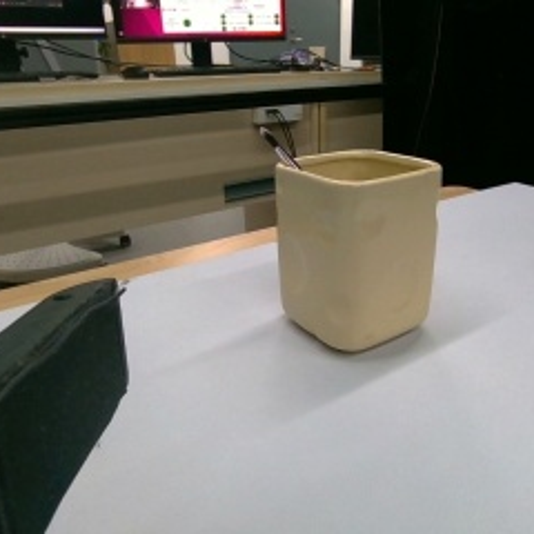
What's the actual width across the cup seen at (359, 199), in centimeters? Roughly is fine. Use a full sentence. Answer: Side to side, the width of the cup seen at (359, 199) is about 10 centimeters.
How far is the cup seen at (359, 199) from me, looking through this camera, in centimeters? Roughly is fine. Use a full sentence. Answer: The distance from the camera to the cup seen at (359, 199) is 25 centimeters.
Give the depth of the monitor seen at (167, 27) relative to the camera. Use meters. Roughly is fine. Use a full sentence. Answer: The distance between the lens and the monitor seen at (167, 27) is 1.64 meters.
